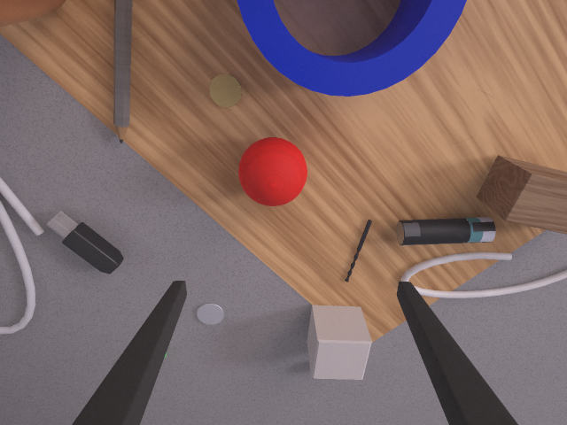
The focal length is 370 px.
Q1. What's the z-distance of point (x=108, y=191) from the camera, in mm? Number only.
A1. 258

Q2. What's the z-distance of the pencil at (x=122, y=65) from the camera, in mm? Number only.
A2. 214

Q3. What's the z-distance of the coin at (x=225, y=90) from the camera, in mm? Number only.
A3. 229

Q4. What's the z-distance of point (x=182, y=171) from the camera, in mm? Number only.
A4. 253

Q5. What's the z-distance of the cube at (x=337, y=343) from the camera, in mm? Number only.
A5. 273

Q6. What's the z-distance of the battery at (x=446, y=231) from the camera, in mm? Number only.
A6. 262

